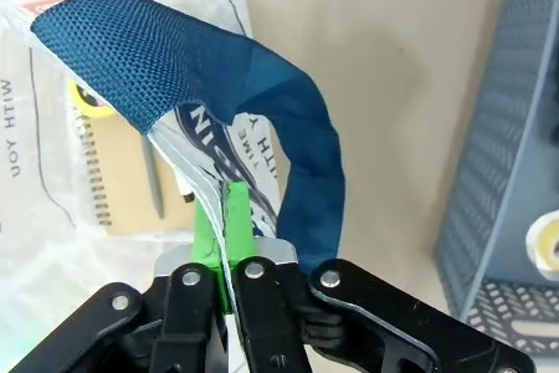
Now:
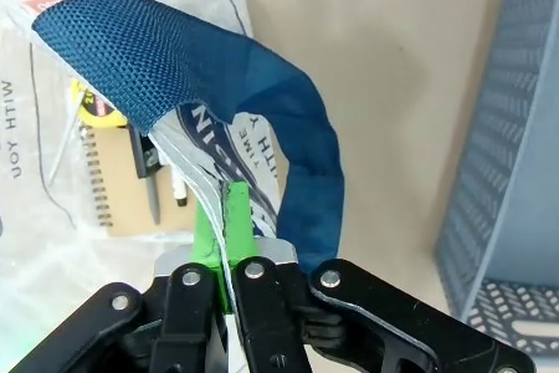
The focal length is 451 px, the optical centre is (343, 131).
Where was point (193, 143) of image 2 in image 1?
[192, 144]
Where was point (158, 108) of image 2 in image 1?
[156, 109]
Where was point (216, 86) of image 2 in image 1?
[216, 87]
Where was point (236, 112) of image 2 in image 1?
[236, 113]
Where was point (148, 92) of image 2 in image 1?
[146, 93]
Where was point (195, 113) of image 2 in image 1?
[194, 114]
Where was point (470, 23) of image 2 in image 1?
[470, 23]
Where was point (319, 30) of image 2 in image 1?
[321, 31]
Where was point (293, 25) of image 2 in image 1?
[295, 26]
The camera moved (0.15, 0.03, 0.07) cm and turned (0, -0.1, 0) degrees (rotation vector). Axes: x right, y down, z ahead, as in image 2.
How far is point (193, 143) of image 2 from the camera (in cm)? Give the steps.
In image 1: (192, 144)
Lens distortion: too large to triangulate
Depth ≈ 13.3 cm
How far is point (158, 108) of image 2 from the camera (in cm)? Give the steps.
In image 1: (156, 109)
Lens distortion: too large to triangulate
Depth ≈ 12.3 cm
